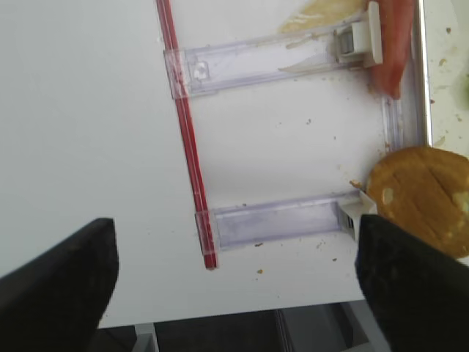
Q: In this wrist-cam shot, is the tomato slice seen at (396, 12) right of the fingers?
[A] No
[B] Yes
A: [B]
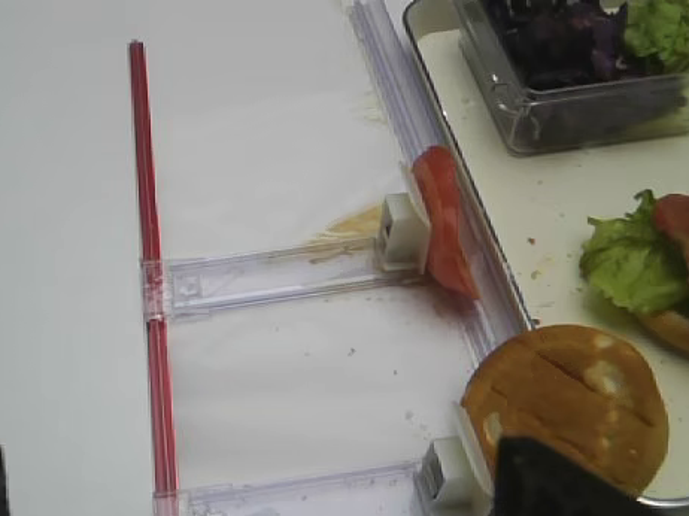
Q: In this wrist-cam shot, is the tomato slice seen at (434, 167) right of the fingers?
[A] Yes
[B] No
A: [A]
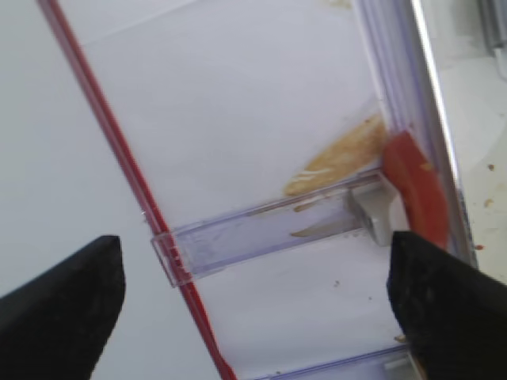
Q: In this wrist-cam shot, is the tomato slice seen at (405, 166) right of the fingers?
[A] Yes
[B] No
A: [A]
